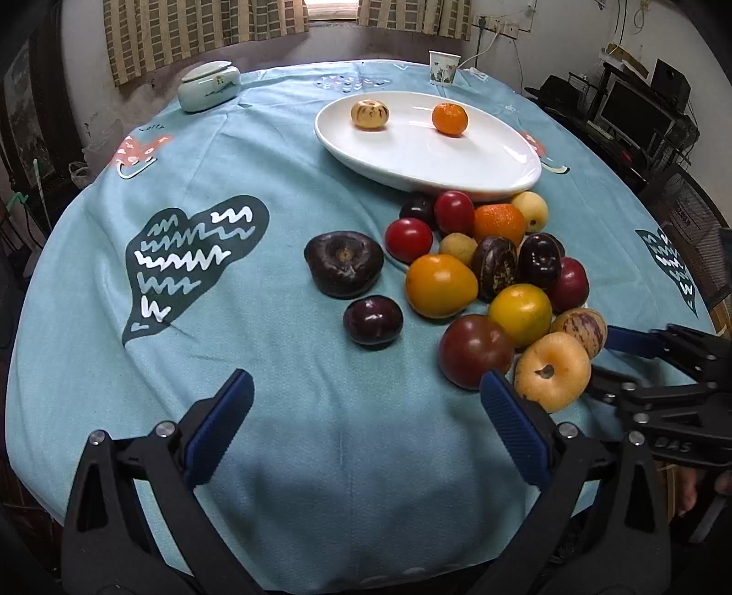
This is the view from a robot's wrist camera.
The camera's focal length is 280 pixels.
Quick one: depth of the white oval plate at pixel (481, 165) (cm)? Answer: 27 cm
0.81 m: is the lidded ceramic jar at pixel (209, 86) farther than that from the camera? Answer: No
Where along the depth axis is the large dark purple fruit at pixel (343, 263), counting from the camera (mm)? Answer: 168 mm
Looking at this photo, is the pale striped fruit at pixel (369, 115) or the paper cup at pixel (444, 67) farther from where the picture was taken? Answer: The paper cup
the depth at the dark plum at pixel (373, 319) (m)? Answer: 0.15 m
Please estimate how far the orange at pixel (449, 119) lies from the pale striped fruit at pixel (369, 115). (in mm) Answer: 100 mm
